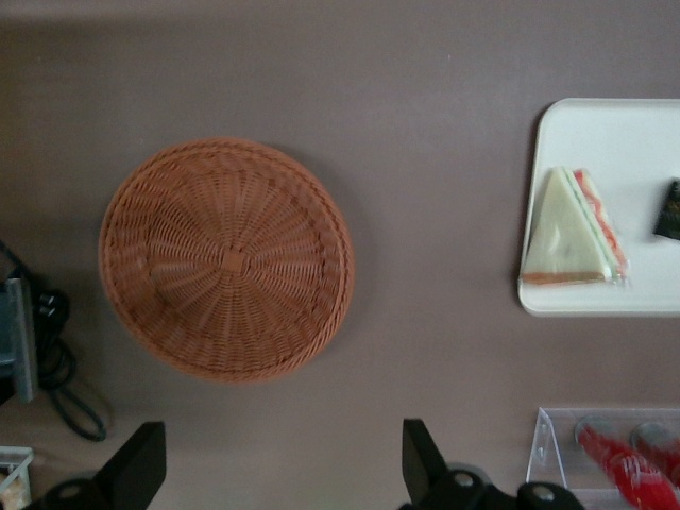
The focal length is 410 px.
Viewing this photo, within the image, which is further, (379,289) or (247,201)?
(379,289)

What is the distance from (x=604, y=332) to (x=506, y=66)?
0.373 m

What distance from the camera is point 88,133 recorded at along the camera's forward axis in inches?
19.02

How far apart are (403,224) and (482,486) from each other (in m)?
0.429

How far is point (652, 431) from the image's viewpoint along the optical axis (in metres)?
0.588

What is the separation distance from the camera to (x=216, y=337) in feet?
1.760

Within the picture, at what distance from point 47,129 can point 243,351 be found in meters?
0.353

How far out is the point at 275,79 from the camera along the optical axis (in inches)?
18.46

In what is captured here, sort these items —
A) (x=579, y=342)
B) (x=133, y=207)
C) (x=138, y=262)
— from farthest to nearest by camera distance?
(x=579, y=342) → (x=138, y=262) → (x=133, y=207)

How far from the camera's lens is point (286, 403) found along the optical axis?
1.914 ft

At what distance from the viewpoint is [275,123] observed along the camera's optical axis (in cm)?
48.2

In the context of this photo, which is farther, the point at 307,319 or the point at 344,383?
the point at 344,383

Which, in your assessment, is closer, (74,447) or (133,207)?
(133,207)

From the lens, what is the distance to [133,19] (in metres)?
0.451

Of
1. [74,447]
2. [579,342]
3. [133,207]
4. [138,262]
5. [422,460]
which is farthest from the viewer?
[74,447]

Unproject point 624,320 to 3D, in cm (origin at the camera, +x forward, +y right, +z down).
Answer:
(55.5, 38.1, 8.1)

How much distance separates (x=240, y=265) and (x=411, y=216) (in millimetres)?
222

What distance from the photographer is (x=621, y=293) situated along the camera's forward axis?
21.37 inches

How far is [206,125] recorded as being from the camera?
48.1 centimetres

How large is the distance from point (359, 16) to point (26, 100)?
0.394m

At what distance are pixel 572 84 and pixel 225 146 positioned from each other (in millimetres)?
400

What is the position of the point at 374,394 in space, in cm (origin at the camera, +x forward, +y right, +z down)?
(58.1, 4.5, 19.0)

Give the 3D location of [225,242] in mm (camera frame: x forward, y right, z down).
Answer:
(510, -145, -22)
